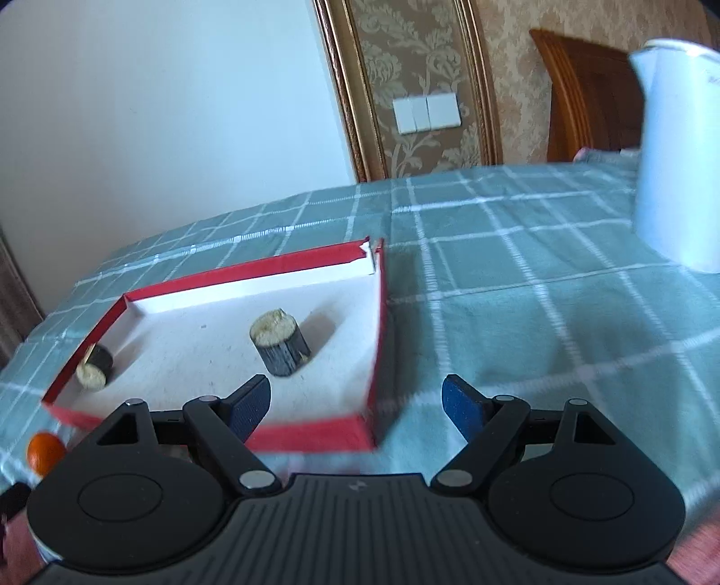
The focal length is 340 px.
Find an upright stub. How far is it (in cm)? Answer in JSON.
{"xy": [281, 344], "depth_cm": 21.7}
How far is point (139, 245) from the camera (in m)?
0.66
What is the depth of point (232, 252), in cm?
45.8
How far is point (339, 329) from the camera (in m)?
0.26
